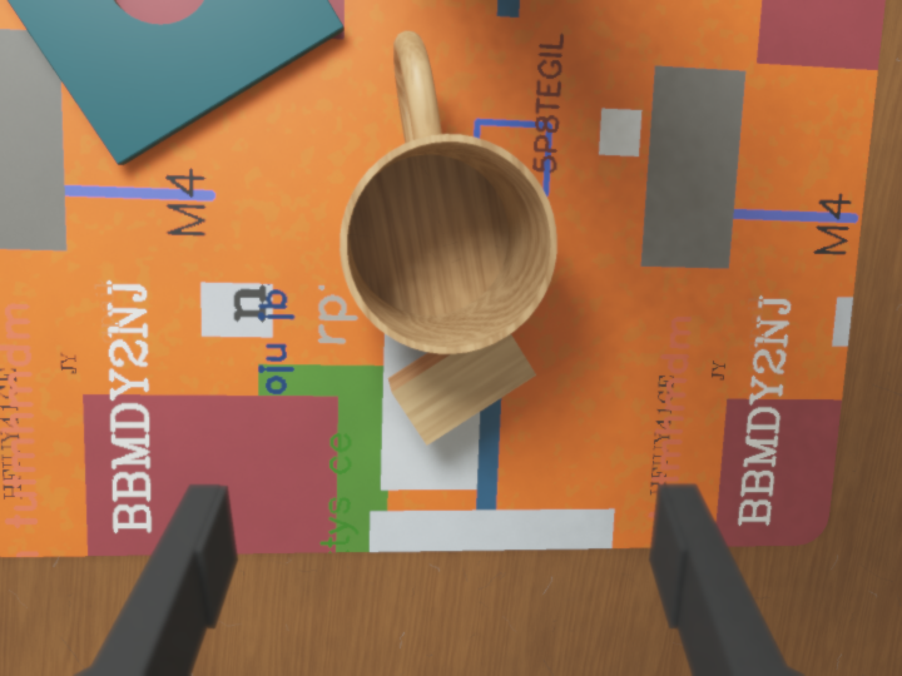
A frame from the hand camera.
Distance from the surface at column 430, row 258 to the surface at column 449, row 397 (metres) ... 0.06 meters
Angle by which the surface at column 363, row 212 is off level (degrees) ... 0°
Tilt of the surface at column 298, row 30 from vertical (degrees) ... 90°
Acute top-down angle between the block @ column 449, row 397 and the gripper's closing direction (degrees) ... 32°
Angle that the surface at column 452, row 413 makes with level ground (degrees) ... 0°
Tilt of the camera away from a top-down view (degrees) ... 12°
